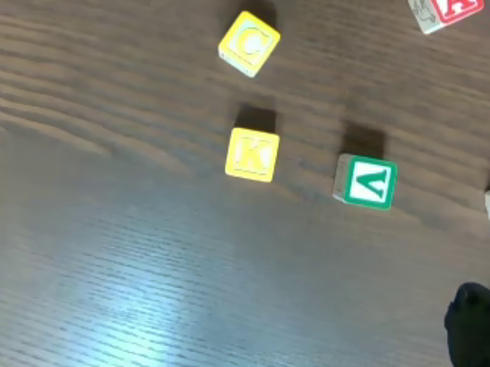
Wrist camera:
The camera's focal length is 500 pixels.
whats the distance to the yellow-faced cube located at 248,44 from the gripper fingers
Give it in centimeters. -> 23.8 centimetres
